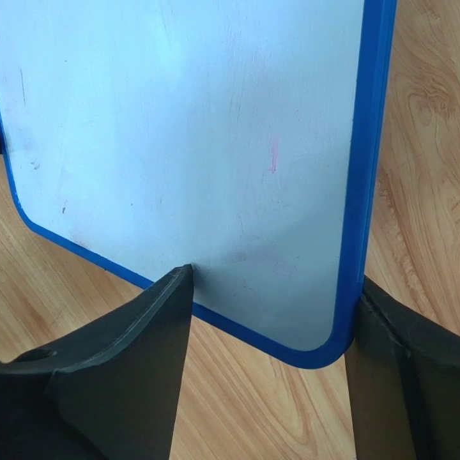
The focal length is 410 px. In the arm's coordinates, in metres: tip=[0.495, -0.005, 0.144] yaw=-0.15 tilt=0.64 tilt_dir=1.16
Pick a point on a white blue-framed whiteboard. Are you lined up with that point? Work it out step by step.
White blue-framed whiteboard: at (189, 109)
Spot straight below the gripper: (260, 276)
Offset right in the picture ≈ -0.022 m
Offset up in the picture ≈ 0.058 m
Picture right, in the arm's axes = (cos(yaw), sin(yaw)) = (cos(-0.15), sin(-0.15)) = (0.989, -0.149)
Picture up, in the arm's axes = (-sin(yaw), cos(yaw)) = (0.149, 0.989)
Move = offset right × picture right + offset up × picture up = -0.022 × (0.989, -0.149) + 0.058 × (0.149, 0.989) = (-0.013, 0.061) m
New position = tip + move = (0.495, -0.005) + (-0.013, 0.061) = (0.482, 0.056) m
Distance to move = √((-0.013)² + 0.061²) = 0.062 m
Lined up (within 0.02 m)? 0.062 ≥ 0.02, so no
